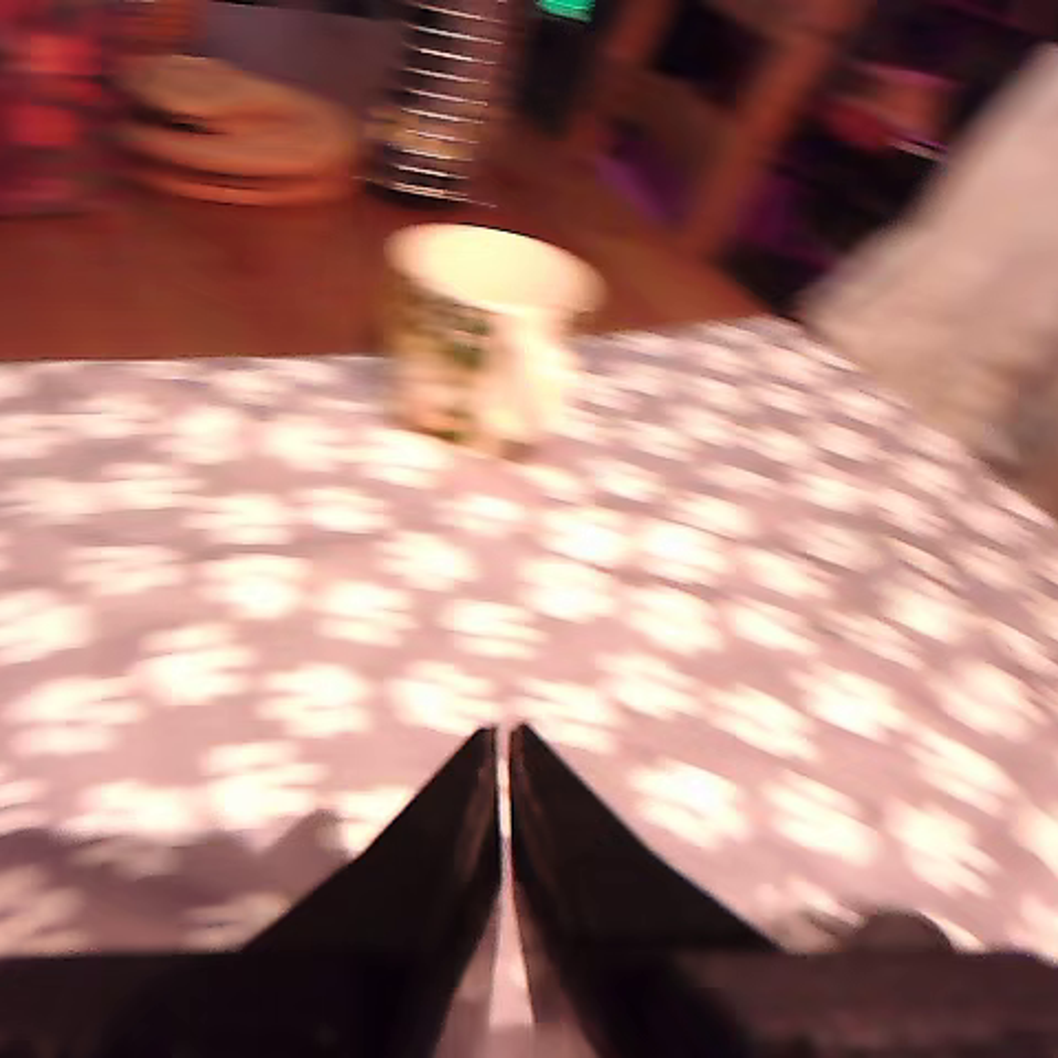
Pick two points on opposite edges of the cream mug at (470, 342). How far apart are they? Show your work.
Physical size ~ 10.6 cm
Edges: (441, 435), (507, 231)
Size in the image = sqrt((507 - 441)**2 + (435 - 231)**2) = 214 px
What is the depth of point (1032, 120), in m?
0.688
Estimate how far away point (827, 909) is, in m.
0.304
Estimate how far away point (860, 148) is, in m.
2.449
